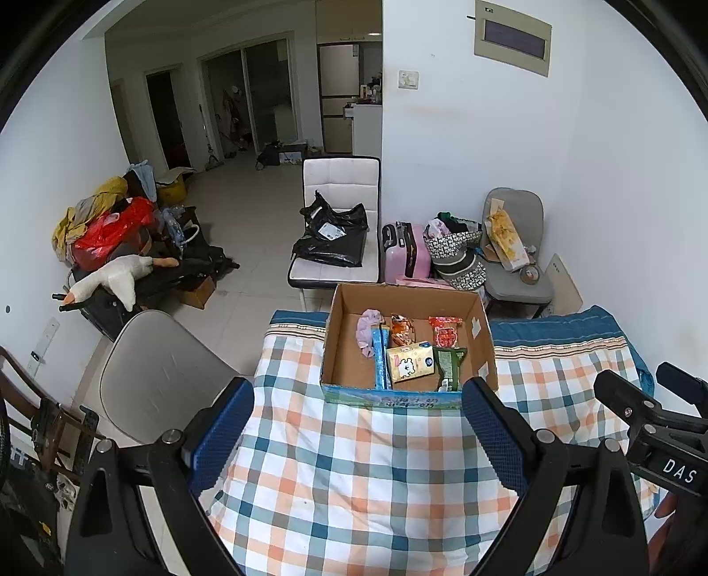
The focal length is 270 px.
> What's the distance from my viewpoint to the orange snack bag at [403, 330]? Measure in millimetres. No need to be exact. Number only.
595
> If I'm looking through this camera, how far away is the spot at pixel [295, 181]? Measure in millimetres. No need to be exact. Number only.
2930
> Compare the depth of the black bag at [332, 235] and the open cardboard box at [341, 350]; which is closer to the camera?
open cardboard box
